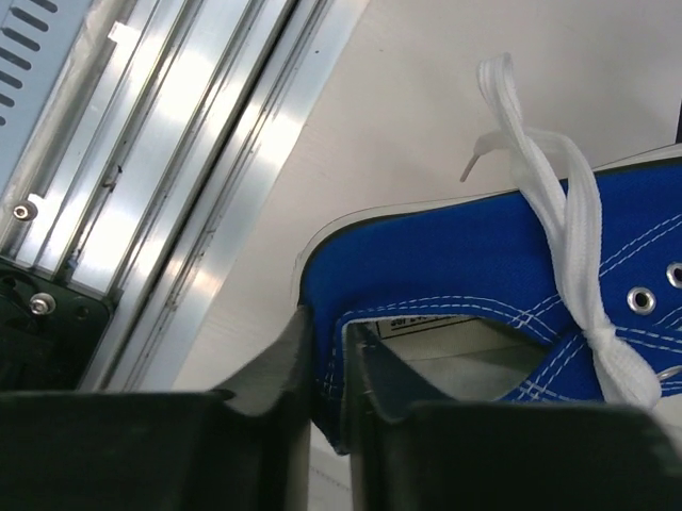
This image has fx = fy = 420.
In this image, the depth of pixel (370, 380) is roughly 8.2 cm.
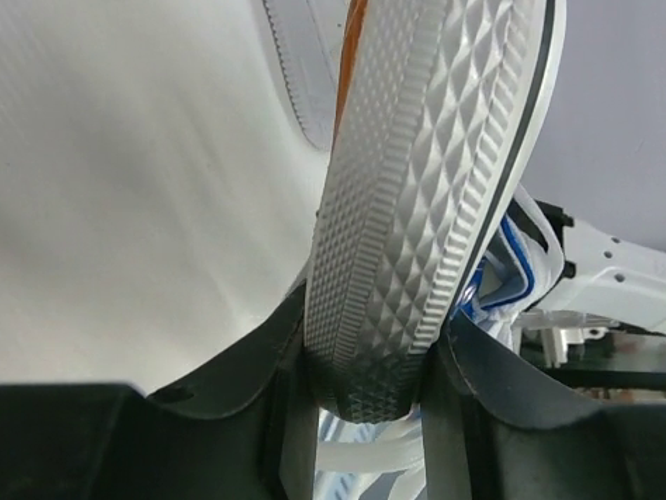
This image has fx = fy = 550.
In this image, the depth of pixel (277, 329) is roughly 10.4 cm.
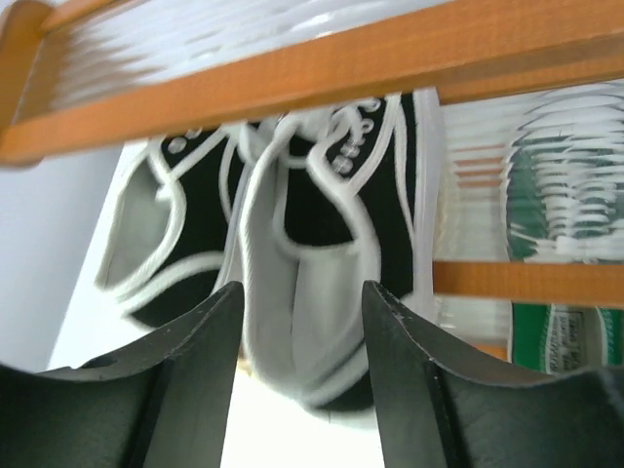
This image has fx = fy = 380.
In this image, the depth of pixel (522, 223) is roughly 28.8 cm.
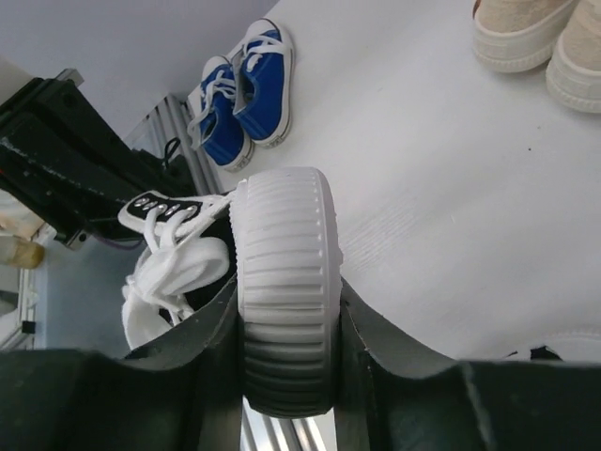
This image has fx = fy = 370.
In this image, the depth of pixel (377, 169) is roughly 44.6 cm.
